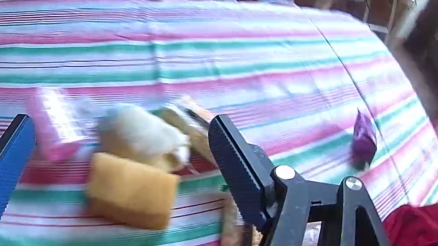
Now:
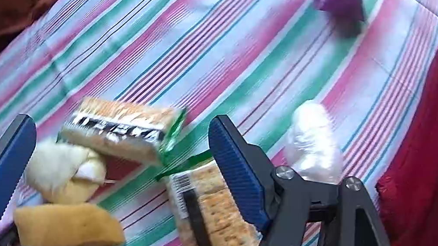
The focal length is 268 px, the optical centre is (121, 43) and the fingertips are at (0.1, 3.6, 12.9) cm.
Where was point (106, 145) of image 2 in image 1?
[200, 141]
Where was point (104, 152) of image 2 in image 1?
[194, 146]
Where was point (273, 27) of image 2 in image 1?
[321, 133]
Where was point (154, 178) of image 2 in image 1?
[219, 185]
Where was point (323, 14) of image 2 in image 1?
[350, 145]
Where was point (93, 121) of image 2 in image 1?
[196, 118]
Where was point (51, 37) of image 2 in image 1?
[156, 23]
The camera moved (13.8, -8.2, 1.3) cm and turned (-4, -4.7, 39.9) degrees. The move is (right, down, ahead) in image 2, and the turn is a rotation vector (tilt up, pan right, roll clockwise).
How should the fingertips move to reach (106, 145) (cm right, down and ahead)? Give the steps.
In image 1: (200, 141)
Lens distortion: too large to triangulate
Depth: about 20.3 cm
Right of the camera: about -1.2 cm
Down from the camera: about 8.1 cm
Offset = (right, down, depth) - fingertips = (-1.2, 8.1, 20.3) - (0.1, 3.6, 12.9) = (-1.3, 4.5, 7.4) cm
Between the fingers? no
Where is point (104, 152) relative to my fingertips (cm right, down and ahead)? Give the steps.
In image 1: (194, 146)
Lens distortion: too large to triangulate
Depth: about 20.6 cm
Right of the camera: about -1.3 cm
Down from the camera: about 8.9 cm
Offset = (right, down, depth) - fingertips = (-1.3, 8.9, 20.6) - (0.1, 3.6, 12.9) = (-1.4, 5.3, 7.7) cm
Between the fingers? no
